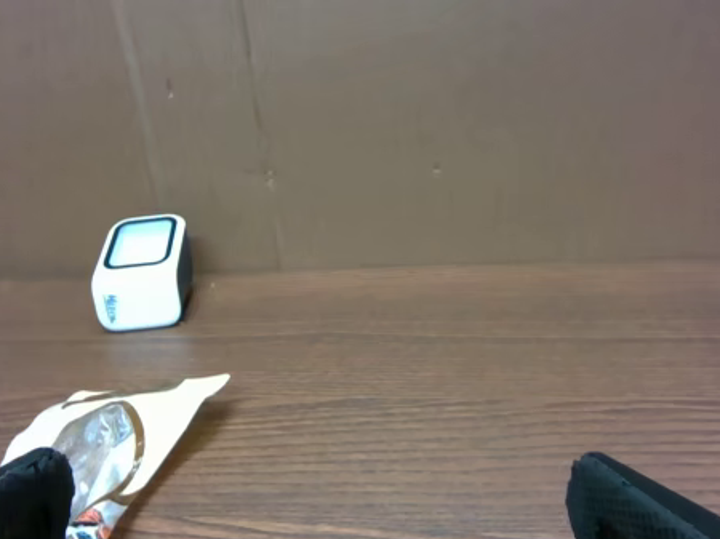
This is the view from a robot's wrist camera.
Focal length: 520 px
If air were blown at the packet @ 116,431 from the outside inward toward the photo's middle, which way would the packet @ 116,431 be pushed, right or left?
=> Right
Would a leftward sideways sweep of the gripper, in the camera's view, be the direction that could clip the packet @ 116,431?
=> Yes
